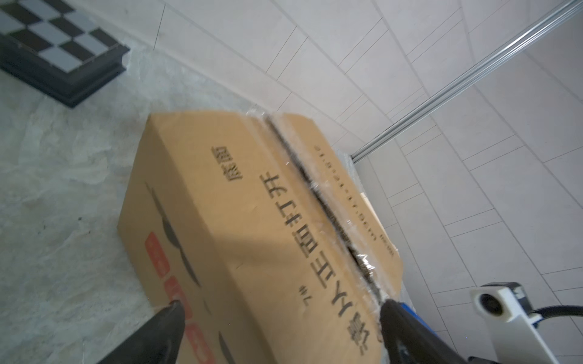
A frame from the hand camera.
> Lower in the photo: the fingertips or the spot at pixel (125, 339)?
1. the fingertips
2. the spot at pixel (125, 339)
2
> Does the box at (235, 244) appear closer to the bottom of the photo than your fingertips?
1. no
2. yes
1
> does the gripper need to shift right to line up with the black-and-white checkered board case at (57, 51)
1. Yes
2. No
2
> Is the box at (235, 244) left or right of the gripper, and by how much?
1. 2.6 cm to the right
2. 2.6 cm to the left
2
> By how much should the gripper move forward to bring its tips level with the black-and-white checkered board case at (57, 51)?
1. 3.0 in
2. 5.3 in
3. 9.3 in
3
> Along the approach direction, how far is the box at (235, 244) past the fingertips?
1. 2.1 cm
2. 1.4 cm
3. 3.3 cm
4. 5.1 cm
3
